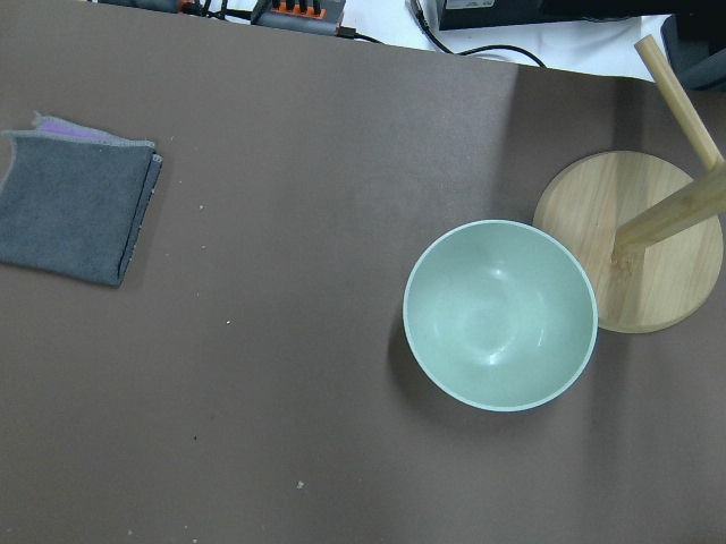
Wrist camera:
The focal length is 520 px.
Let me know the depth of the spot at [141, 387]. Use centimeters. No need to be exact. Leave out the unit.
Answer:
42
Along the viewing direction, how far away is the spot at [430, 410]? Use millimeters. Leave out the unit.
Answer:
407
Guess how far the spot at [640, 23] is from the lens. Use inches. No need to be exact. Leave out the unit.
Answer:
23
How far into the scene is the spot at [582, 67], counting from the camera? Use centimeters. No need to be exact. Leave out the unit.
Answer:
57
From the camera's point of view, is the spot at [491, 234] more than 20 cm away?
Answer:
yes
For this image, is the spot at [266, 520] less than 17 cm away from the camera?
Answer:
no
